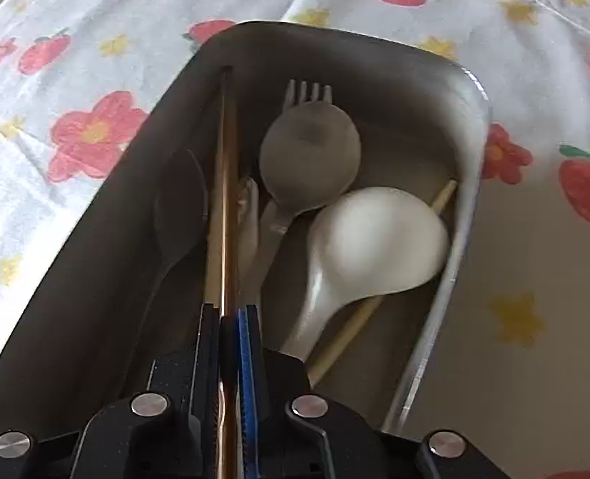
Estimate how far from the lens the surface at (126, 366) is. In centimeters, please. A rough figure will do.
17

Estimate how far from the lens the surface at (350, 3) is. In centimeters, please. A rough figure will do.
26

Estimate how far from the lens the surface at (165, 170) is. In centimeters, please. A rough figure will do.
17

Estimate how far from the lens the surface at (307, 205) is. In centimeters, please. A rough figure will do.
18

Estimate how far from the lens the surface at (133, 344) is. In centimeters, please. A rough figure will do.
17

Estimate how far from the lens the surface at (152, 285) is. In centimeters, please. A rough figure will do.
18

What's the length of the vector from the surface at (431, 110) to the surface at (133, 344) (centimeters)? A rough figure will do.
16

How far is the surface at (165, 170) to the surface at (152, 285) (centimeters)? A rough figure will do.
5

